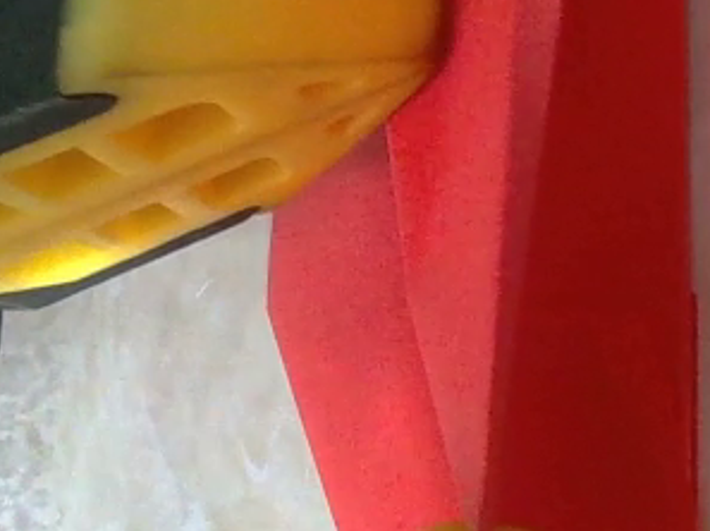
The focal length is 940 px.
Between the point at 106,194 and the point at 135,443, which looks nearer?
the point at 106,194

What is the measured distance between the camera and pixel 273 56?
8.7 centimetres

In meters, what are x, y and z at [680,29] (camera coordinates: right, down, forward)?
(0.033, -0.024, 0.091)

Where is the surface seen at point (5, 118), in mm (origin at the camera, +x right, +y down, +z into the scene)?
(-28, -12, 79)

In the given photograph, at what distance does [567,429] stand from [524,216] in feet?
0.07

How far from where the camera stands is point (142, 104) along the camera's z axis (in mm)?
84

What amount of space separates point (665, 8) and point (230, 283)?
0.12 metres

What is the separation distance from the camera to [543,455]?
0.316 feet

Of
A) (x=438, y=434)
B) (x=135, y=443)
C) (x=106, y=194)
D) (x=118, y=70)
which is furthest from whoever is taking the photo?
(x=135, y=443)

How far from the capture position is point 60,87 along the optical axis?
0.259ft

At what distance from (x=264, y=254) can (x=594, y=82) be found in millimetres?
96

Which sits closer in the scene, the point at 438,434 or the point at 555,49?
the point at 555,49

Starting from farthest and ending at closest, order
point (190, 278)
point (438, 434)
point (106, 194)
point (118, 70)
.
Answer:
point (190, 278) → point (438, 434) → point (106, 194) → point (118, 70)

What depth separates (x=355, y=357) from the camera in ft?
0.47

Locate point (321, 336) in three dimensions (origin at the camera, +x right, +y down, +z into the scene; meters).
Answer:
(-0.005, 0.011, 0.152)

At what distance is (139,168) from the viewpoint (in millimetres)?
97

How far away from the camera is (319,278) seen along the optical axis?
15.4 cm

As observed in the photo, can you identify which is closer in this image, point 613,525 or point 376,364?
point 613,525

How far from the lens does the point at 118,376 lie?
253mm

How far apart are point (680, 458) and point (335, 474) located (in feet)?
0.22

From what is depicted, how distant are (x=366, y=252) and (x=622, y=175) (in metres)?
0.06

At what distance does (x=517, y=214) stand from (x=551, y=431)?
23 millimetres

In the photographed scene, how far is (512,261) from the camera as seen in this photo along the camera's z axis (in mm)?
99
